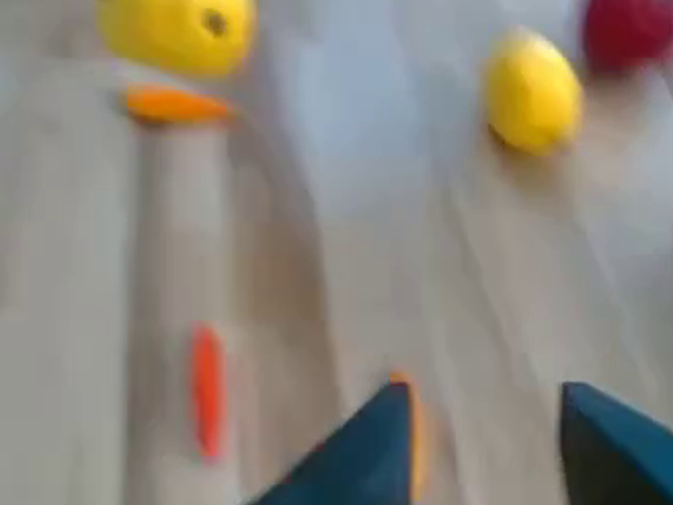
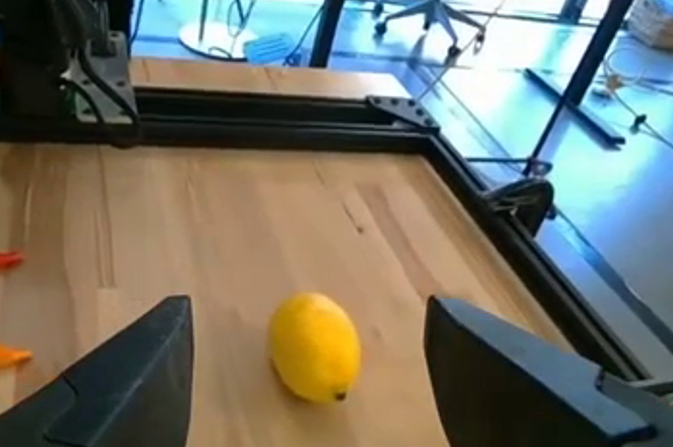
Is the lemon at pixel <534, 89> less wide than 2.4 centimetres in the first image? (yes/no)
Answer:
No.
